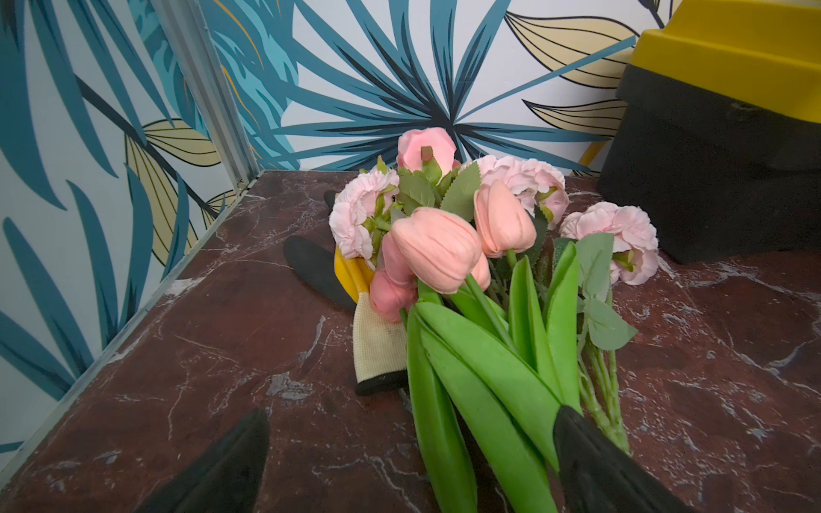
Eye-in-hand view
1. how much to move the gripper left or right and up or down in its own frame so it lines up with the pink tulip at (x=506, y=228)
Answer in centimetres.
Go 5.7 cm right and 2.4 cm up.
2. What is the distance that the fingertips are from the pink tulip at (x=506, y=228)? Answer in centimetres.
My estimate: 11.5 cm.
